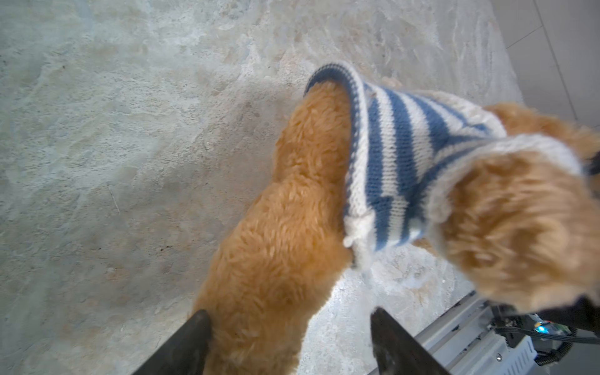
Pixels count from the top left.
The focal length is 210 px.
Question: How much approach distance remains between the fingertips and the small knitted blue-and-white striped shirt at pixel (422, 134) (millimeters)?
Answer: approximately 41 mm

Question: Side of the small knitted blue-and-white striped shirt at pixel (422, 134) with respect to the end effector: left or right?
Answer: right

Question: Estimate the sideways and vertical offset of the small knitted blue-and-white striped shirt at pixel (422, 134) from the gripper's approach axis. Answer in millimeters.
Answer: right 65 mm / up 68 mm

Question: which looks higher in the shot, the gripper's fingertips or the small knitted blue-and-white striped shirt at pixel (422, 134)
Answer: the small knitted blue-and-white striped shirt at pixel (422, 134)

